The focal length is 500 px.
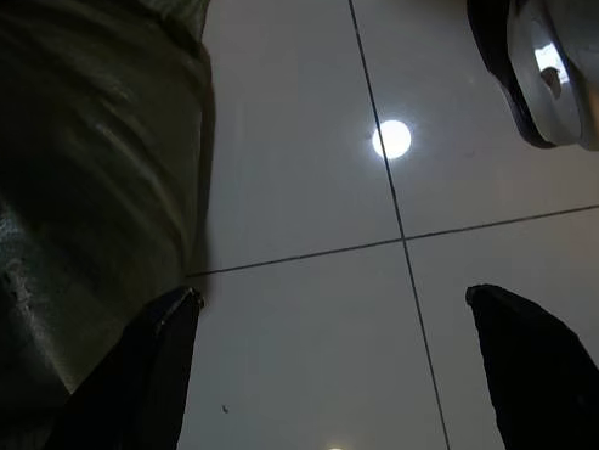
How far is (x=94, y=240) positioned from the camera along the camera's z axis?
460 mm

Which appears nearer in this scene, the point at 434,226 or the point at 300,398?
the point at 434,226

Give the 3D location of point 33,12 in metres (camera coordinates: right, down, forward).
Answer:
(-0.268, -0.213, 0.497)

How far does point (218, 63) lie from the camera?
1.985ft

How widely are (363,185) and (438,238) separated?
120mm

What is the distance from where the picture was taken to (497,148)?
1.903 feet

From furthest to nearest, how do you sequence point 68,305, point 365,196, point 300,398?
point 300,398 > point 365,196 > point 68,305

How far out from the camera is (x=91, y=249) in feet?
1.491

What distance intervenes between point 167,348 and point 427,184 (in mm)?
561

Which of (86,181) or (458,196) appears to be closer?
(86,181)

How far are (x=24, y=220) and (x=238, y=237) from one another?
32.9 cm

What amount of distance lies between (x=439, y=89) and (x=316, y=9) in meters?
0.167

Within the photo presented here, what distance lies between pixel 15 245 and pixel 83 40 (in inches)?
9.09

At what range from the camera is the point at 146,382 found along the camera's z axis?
0.075 m

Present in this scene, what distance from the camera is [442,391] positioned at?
2.388 ft

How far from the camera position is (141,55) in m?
0.524

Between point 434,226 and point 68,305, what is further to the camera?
point 434,226

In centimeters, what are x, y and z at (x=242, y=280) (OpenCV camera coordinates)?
(-8.4, 8.0, 71.7)

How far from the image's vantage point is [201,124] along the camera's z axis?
599mm

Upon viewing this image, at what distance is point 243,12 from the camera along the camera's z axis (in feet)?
1.894

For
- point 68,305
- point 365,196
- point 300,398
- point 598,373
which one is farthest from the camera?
point 300,398

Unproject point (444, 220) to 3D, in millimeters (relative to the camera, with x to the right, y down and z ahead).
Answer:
(183, -6, 625)

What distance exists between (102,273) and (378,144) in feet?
1.139
